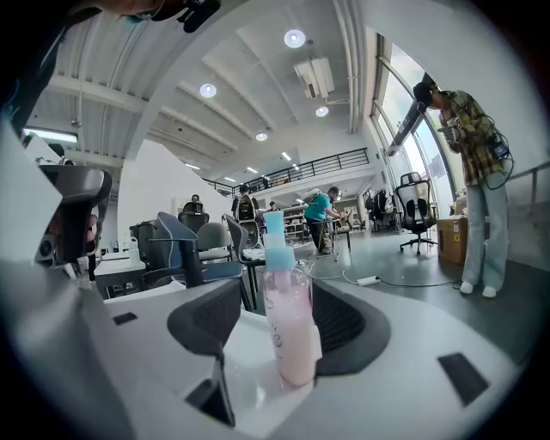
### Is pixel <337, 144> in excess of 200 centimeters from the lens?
Yes.

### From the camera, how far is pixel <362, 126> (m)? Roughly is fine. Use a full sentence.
Pixel <362, 126> is at a depth of 4.07 meters.

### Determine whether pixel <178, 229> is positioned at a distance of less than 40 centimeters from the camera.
No.

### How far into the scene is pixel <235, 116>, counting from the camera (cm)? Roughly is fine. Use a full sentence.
Pixel <235, 116> sits 480 centimeters from the camera.

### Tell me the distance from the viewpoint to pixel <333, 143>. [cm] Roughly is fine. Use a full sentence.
Seen from the camera, pixel <333, 143> lies at a depth of 516 centimeters.

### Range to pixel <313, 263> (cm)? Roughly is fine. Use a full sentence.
Measured from the camera, pixel <313, 263> is 197 centimeters away.

